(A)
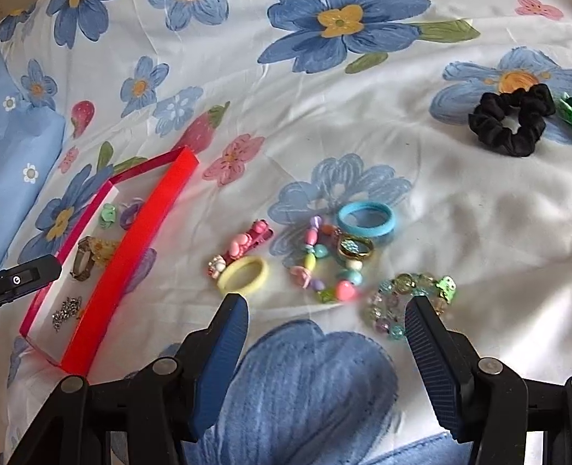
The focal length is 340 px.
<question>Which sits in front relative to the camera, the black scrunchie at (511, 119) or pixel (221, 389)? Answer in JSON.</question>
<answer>{"estimate": "pixel (221, 389)"}</answer>
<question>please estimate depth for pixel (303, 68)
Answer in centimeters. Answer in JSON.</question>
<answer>{"estimate_cm": 42.6}</answer>
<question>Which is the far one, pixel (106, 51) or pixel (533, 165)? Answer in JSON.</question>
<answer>{"estimate": "pixel (106, 51)"}</answer>
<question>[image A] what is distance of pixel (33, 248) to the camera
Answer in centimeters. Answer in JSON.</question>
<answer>{"estimate_cm": 53.3}</answer>
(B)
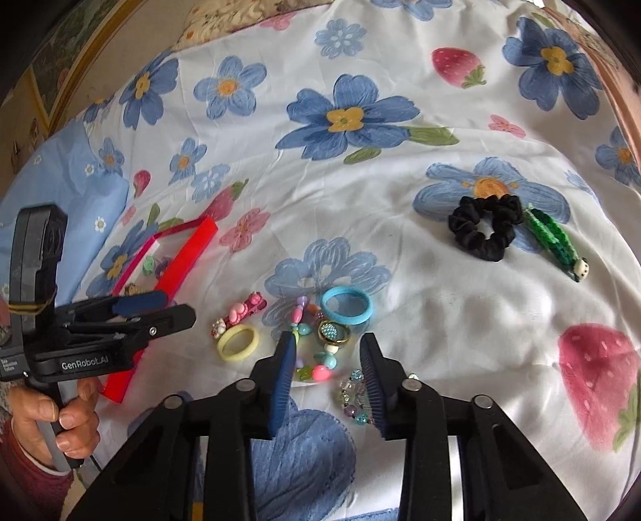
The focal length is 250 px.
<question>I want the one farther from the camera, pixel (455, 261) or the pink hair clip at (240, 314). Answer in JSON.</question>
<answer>{"estimate": "pink hair clip at (240, 314)"}</answer>
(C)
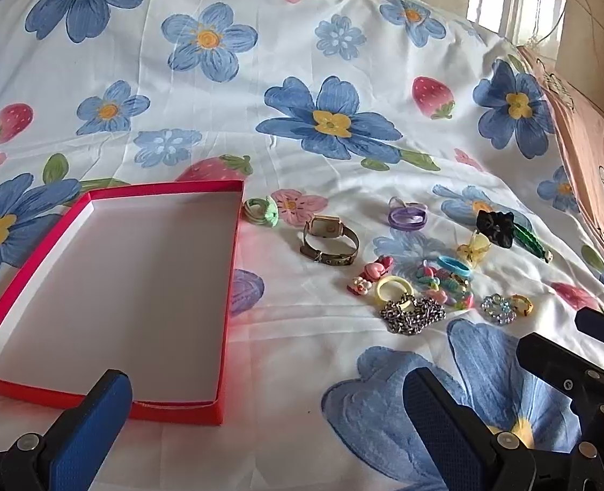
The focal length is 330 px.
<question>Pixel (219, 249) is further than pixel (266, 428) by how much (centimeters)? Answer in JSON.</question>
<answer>{"estimate_cm": 15.1}</answer>
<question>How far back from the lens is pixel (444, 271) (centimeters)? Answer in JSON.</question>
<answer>{"estimate_cm": 32.1}</answer>
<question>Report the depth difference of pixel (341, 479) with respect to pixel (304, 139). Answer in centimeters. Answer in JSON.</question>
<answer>{"estimate_cm": -42.7}</answer>
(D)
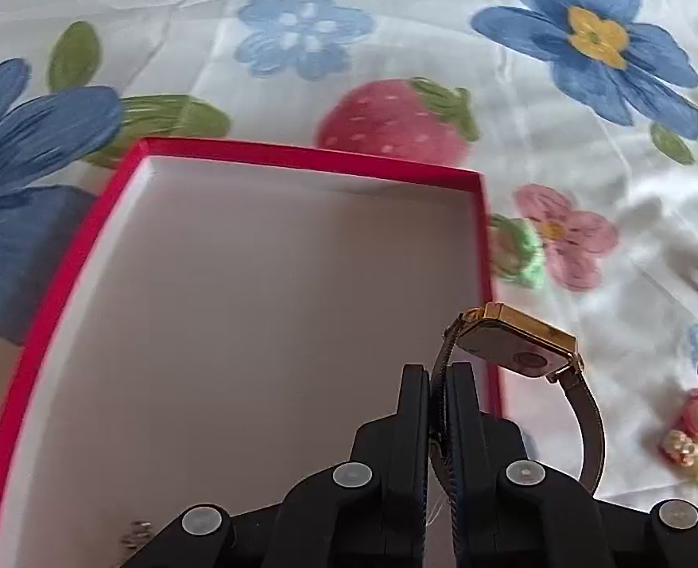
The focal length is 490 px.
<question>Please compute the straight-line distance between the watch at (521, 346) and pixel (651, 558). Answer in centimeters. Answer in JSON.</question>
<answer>{"estimate_cm": 8.2}</answer>
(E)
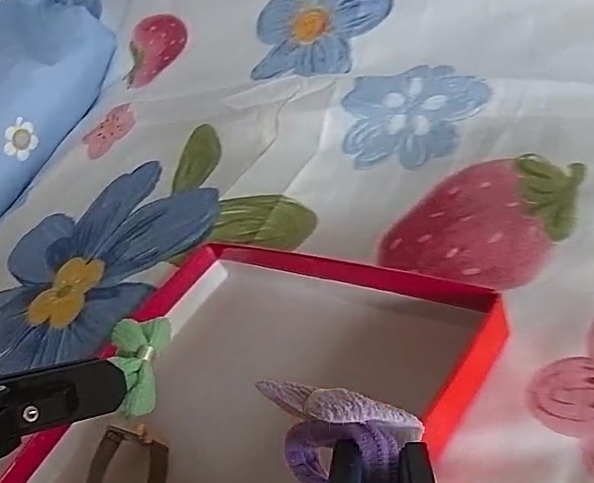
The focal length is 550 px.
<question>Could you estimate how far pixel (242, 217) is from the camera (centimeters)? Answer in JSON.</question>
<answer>{"estimate_cm": 39.9}</answer>
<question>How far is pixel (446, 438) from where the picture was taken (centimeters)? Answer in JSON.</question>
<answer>{"estimate_cm": 19.6}</answer>
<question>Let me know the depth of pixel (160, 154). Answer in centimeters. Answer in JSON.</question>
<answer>{"estimate_cm": 51.6}</answer>
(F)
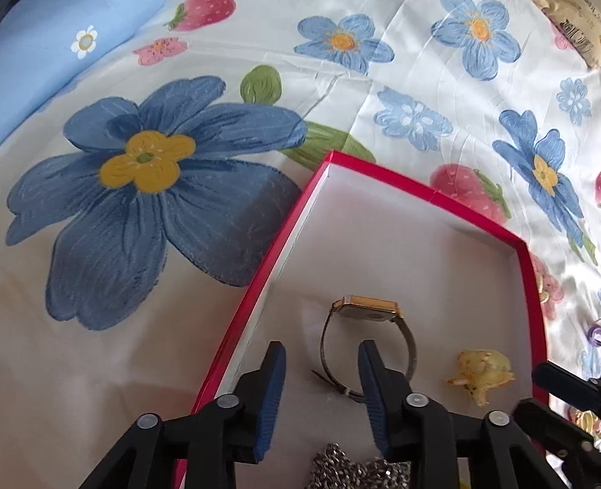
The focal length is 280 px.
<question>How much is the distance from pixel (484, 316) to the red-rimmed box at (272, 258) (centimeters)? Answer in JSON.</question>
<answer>{"estimate_cm": 16.9}</answer>
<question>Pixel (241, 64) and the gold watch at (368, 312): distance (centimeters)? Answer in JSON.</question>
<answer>{"estimate_cm": 32.4}</answer>
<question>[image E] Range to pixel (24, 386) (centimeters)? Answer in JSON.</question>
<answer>{"estimate_cm": 16.0}</answer>
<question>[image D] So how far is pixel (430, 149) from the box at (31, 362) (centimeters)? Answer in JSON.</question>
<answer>{"estimate_cm": 27.0}</answer>
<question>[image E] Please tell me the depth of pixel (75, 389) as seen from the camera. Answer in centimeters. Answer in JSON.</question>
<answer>{"estimate_cm": 17.4}</answer>
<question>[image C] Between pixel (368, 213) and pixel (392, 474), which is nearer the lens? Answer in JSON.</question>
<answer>{"estimate": "pixel (392, 474)"}</answer>
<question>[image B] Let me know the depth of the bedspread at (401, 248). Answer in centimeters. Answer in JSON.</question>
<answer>{"estimate_cm": 20.2}</answer>
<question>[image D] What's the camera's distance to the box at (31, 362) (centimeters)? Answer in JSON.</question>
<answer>{"estimate_cm": 19.2}</answer>
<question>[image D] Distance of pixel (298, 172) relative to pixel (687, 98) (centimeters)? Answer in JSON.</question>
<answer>{"estimate_cm": 44.2}</answer>
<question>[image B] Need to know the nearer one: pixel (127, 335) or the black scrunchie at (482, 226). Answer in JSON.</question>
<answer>{"estimate": "pixel (127, 335)"}</answer>
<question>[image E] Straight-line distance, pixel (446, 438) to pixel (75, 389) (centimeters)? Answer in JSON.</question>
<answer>{"estimate_cm": 14.0}</answer>
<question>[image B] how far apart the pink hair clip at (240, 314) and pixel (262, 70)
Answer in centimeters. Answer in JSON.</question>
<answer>{"estimate_cm": 52.7}</answer>
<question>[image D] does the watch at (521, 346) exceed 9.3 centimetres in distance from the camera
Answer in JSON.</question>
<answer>{"estimate": true}</answer>
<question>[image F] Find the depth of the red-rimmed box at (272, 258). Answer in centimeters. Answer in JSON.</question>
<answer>{"estimate_cm": 15.6}</answer>
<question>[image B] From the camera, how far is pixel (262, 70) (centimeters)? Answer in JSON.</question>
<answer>{"estimate_cm": 39.7}</answer>
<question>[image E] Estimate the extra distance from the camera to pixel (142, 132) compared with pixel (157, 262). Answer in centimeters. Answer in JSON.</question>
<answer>{"estimate_cm": 16.6}</answer>
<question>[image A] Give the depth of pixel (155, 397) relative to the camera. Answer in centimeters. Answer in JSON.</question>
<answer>{"estimate_cm": 6.8}</answer>
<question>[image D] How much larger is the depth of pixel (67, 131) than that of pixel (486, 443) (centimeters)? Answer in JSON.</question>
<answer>{"estimate_cm": 19.5}</answer>
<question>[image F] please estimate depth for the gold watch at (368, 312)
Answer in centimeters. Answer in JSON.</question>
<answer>{"estimate_cm": 15.2}</answer>
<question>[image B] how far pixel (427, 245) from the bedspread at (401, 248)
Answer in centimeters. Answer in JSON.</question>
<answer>{"estimate_cm": 2.3}</answer>
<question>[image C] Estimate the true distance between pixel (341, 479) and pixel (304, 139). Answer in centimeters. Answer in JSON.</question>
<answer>{"estimate_cm": 52.9}</answer>
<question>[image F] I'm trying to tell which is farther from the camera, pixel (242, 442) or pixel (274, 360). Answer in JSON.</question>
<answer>{"estimate": "pixel (274, 360)"}</answer>
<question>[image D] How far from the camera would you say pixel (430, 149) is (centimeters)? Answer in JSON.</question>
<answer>{"estimate_cm": 31.8}</answer>
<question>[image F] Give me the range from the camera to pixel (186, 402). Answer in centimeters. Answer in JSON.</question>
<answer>{"estimate_cm": 11.3}</answer>
